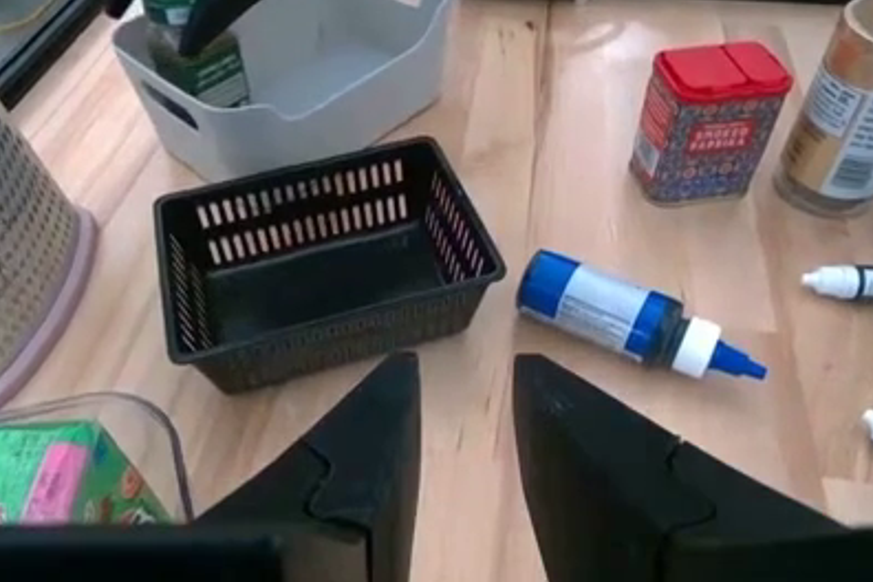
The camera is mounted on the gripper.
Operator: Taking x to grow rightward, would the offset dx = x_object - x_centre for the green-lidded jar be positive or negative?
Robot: negative
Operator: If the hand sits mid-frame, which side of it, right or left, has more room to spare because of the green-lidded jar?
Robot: right
